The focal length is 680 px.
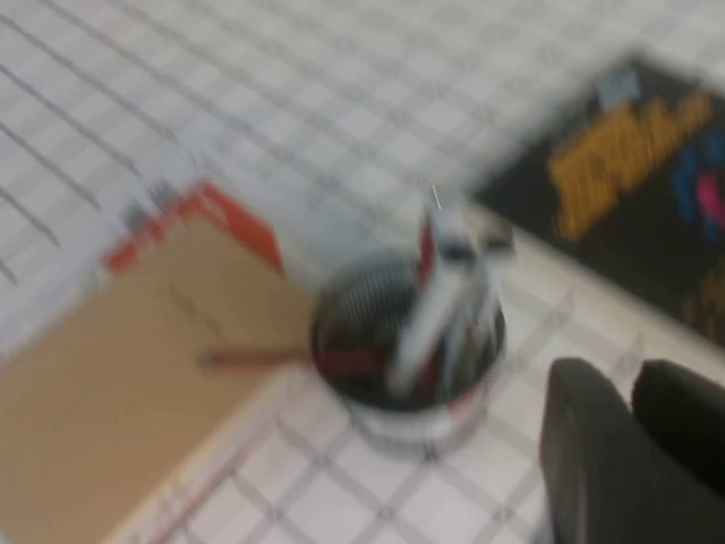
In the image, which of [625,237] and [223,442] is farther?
[625,237]

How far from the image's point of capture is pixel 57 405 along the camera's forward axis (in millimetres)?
401

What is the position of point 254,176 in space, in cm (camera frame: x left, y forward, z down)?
(7.4, 51.1, -7.7)

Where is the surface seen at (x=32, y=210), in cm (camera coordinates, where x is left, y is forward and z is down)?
(24.2, 52.1, -5.3)

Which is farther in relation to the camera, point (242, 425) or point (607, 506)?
point (242, 425)

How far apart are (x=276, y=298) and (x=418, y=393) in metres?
0.115

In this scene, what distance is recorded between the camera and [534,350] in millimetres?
429

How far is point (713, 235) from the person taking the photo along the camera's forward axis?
427 mm

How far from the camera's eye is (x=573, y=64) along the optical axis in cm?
54.3

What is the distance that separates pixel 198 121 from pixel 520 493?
37.0cm

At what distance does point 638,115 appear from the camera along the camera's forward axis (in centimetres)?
49.4

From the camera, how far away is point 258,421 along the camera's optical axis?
398mm

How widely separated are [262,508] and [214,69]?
0.373 metres

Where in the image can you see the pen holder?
(408, 340)

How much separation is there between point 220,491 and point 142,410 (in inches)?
2.55

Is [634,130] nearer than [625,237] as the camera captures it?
No

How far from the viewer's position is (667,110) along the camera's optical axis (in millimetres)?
494

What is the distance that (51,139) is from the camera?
561 millimetres
